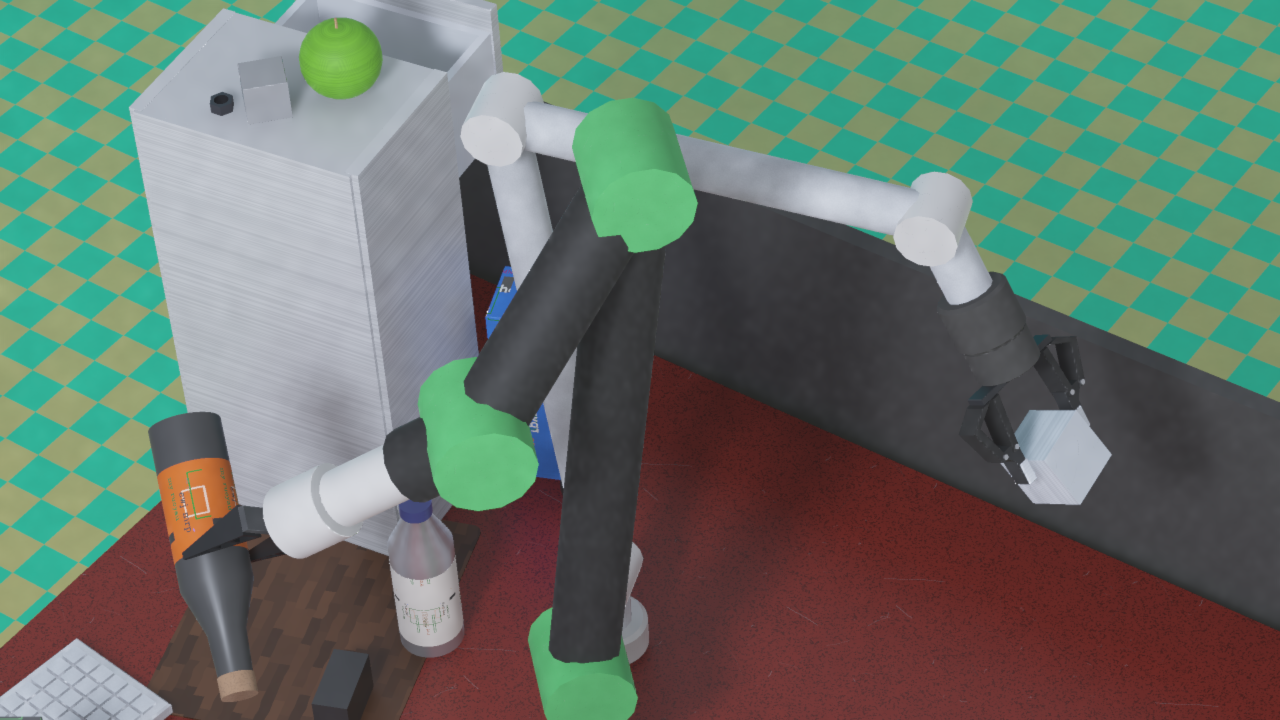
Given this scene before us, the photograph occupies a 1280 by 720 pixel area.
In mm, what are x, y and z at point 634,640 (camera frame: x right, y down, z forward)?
(-5, 256, 3183)

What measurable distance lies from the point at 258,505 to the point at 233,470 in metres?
0.045

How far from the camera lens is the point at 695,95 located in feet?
16.593

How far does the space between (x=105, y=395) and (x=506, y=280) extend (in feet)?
4.886

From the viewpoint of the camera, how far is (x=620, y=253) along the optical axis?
102.54 inches

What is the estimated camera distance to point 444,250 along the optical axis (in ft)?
10.452

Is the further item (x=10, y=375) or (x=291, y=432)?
(x=10, y=375)

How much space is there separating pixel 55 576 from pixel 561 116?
1806 mm

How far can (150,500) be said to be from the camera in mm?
4503

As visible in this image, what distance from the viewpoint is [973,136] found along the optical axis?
495.8 cm

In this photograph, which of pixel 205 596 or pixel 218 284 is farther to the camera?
pixel 218 284

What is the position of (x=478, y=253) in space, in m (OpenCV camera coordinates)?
(-0.167, -0.110, 3.610)

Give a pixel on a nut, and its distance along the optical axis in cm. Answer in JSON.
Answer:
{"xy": [221, 103], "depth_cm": 307.1}

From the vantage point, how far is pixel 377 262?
3069 millimetres

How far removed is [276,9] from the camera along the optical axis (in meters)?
5.260

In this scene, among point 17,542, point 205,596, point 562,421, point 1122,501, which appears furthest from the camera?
point 17,542

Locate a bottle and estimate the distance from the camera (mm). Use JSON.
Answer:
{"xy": [188, 518], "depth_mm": 2783}

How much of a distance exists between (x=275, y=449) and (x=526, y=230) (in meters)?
0.526

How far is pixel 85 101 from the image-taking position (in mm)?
5119
